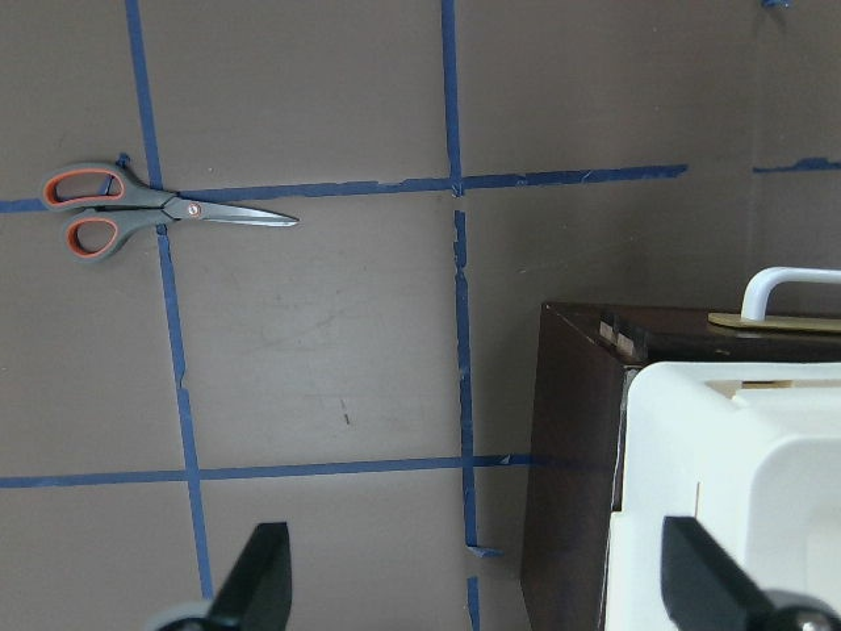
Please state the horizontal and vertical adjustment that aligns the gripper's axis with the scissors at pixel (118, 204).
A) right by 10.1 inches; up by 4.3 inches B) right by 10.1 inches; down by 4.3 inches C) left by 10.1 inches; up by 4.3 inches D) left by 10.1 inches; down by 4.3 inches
C

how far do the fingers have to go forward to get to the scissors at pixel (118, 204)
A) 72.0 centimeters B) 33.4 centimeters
B

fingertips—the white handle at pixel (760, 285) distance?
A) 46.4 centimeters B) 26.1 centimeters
B

